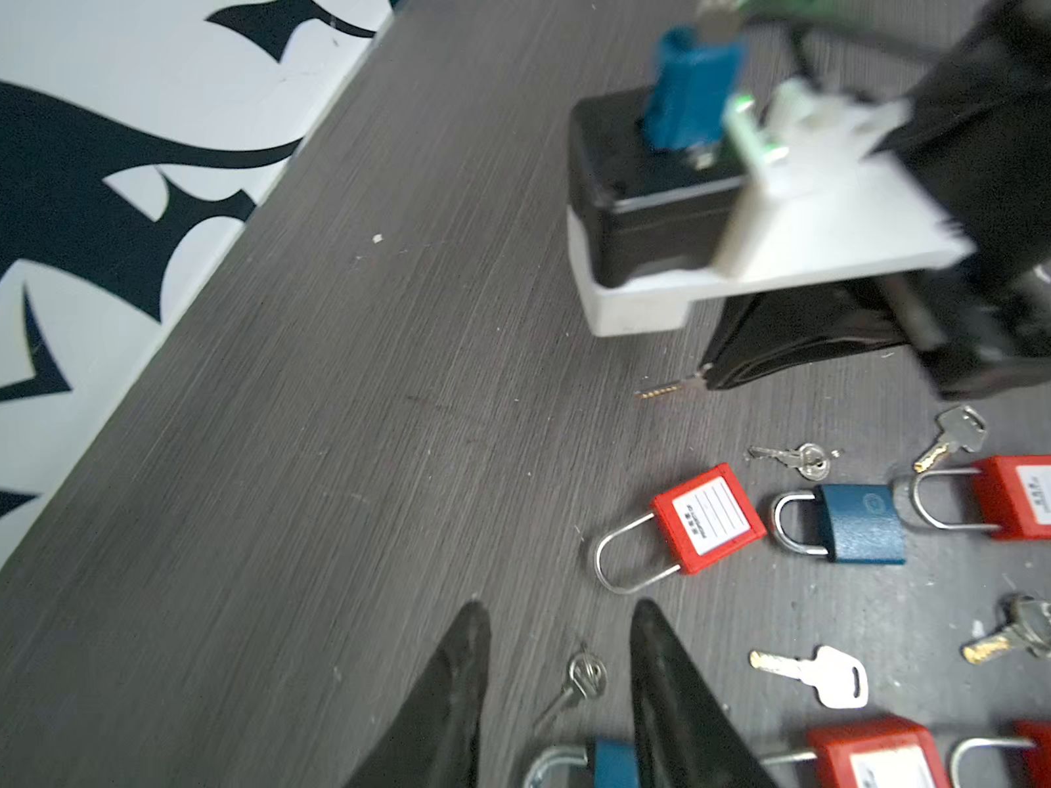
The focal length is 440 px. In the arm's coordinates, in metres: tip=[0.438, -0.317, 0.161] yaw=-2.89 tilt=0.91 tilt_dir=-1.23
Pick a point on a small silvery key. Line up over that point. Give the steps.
Small silvery key: pixel (585, 668)
Going straight down, the gripper lands at: (582, 610)
Gap right in the picture ≈ 0.000 m
Gap up in the picture ≈ -0.025 m
Picture right, in the arm's axes = (cos(yaw), sin(yaw)) = (cos(-2.89), sin(-2.89)) = (-0.969, -0.249)
Picture up, in the arm's axes = (-sin(yaw), cos(yaw)) = (0.249, -0.969)
Move = gap right · picture right + gap up · picture up = 0.000 · (-0.969, -0.249) + (-0.025) · (0.249, -0.969) = (-0.006, 0.024) m
Goal = tip + move = (0.438, -0.317) + (-0.006, 0.024) = (0.432, -0.293) m
Distance to move = √((-0.006)² + 0.024²) = 0.025 m
Lined up before moving (within 0.02 m)? 0.025 ≥ 0.02, so no
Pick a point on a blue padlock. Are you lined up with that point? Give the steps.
Blue padlock: pixel (861, 526)
Going straight down, the gripper lands at: (582, 610)
Gap right in the picture ≈ 0.145 m
Gap up in the picture ≈ 0.036 m
Picture right, in the arm's axes = (cos(yaw), sin(yaw)) = (cos(-2.89), sin(-2.89)) = (-0.969, -0.249)
Picture up, in the arm's axes = (-sin(yaw), cos(yaw)) = (0.249, -0.969)
Move = gap right · picture right + gap up · picture up = 0.145 · (-0.969, -0.249) + 0.036 · (0.249, -0.969) = (-0.132, -0.071) m
Goal = tip + move = (0.438, -0.317) + (-0.132, -0.071) = (0.306, -0.388) m
Distance to move = √((-0.132)² + (-0.071)²) = 0.150 m
Lined up (within 0.02 m)? 0.150 ≥ 0.02, so no
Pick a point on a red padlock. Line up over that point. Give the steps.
Red padlock: pixel (1040, 496)
Going straight down, the gripper lands at: (582, 610)
Gap right in the picture ≈ 0.232 m
Gap up in the picture ≈ 0.048 m
Picture right, in the arm's axes = (cos(yaw), sin(yaw)) = (cos(-2.89), sin(-2.89)) = (-0.969, -0.249)
Picture up, in the arm's axes = (-sin(yaw), cos(yaw)) = (0.249, -0.969)
Move = gap right · picture right + gap up · picture up = 0.232 · (-0.969, -0.249) + 0.048 · (0.249, -0.969) = (-0.213, -0.104) m
Goal = tip + move = (0.438, -0.317) + (-0.213, -0.104) = (0.225, -0.421) m
Distance to move = √((-0.213)² + (-0.104)²) = 0.237 m
Lined up before moving (within 0.02 m)? 0.237 ≥ 0.02, so no
